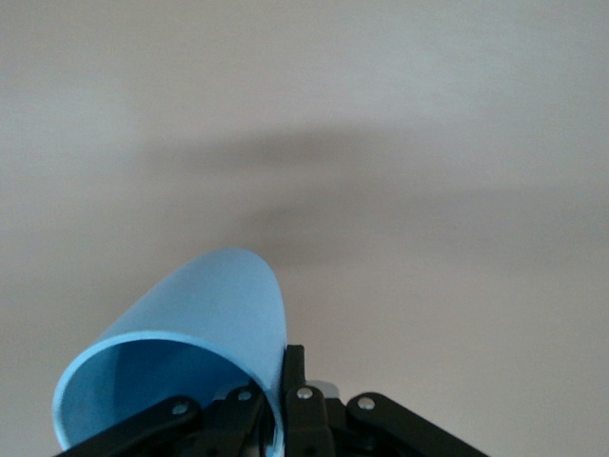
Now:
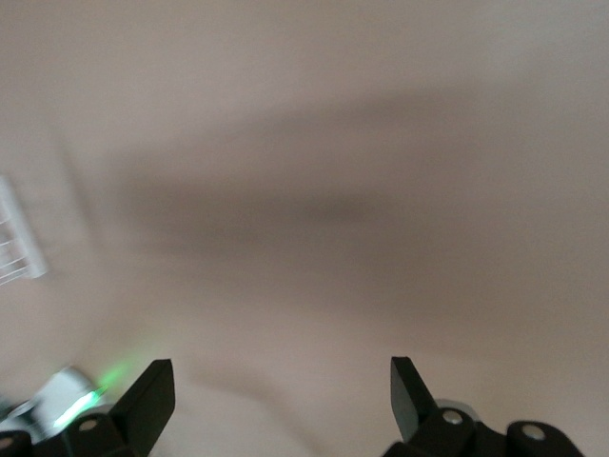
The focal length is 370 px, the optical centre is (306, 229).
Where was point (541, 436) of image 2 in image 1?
on the gripper
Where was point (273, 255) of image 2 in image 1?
[3, 345]
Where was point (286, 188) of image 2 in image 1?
[3, 273]
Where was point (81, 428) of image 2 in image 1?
on the gripper
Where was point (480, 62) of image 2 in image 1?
[154, 154]
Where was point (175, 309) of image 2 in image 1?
out of view
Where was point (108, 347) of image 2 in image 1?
out of view
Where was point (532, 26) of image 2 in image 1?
[188, 126]
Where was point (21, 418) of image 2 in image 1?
out of view
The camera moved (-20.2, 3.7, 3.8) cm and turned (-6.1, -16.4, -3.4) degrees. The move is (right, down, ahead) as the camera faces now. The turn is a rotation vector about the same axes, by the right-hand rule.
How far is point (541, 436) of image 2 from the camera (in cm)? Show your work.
Same point in image 1: it moves with the camera, so can't triangulate
Depth by eye ≈ 9.3 cm
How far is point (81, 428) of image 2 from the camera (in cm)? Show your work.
Same point in image 1: it moves with the camera, so can't triangulate
Depth by eye ≈ 10.3 cm
